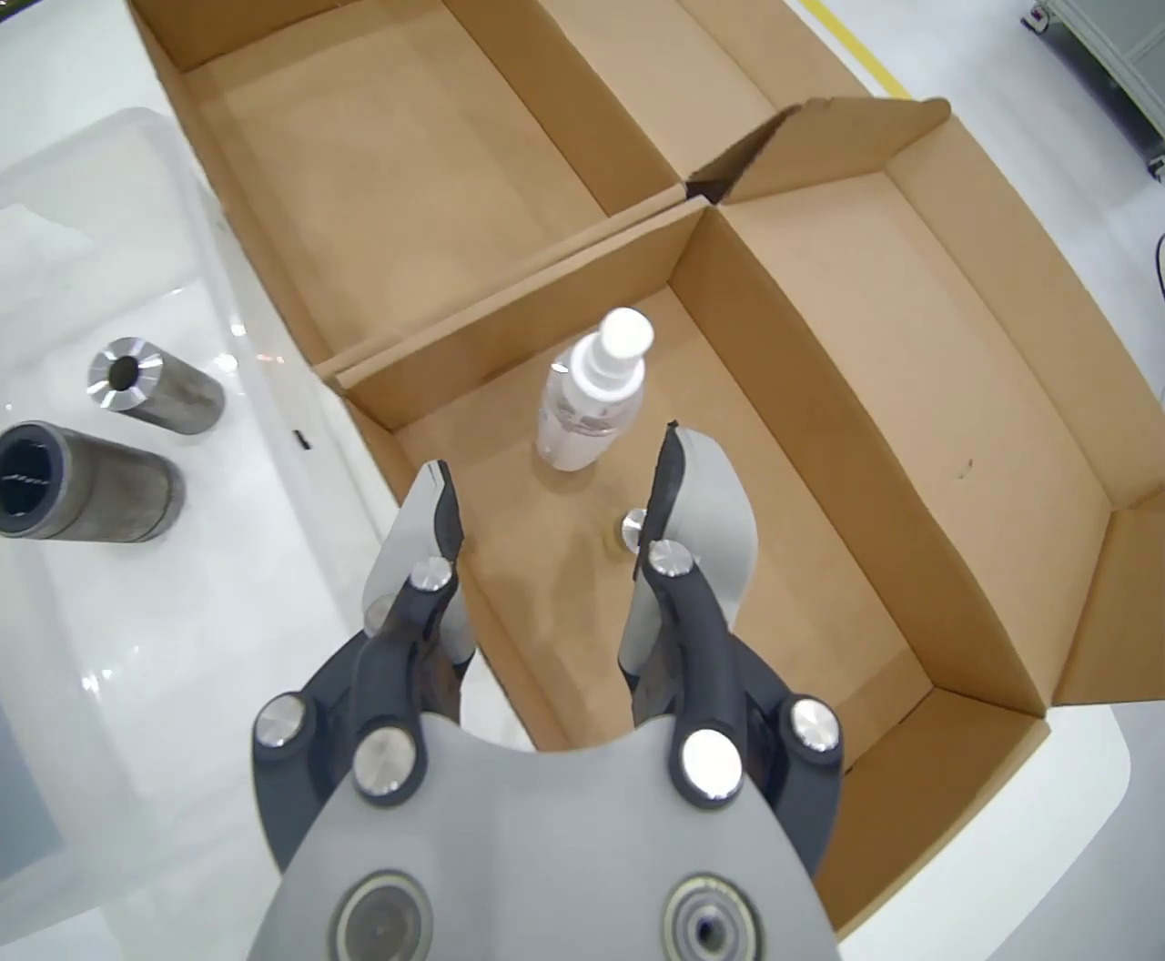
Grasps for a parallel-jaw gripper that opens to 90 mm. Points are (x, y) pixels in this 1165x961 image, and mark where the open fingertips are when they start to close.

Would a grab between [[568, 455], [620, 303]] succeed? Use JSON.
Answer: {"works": true}

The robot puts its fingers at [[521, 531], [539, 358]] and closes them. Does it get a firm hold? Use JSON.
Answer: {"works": false, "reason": "misses"}

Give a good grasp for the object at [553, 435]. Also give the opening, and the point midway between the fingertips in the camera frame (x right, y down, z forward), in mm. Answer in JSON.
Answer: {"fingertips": [[506, 347], [697, 406]], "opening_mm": 70, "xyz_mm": [10, -29, 153]}

